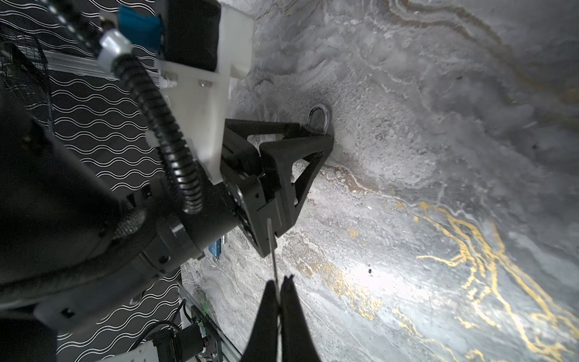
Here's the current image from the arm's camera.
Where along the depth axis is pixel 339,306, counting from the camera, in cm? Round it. 20 cm
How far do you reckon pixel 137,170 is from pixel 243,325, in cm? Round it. 64 cm
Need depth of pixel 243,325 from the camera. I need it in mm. 361 mm
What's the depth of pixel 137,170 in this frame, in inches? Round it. 29 in
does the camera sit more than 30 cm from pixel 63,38 yes
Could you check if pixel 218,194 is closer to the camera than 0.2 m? yes
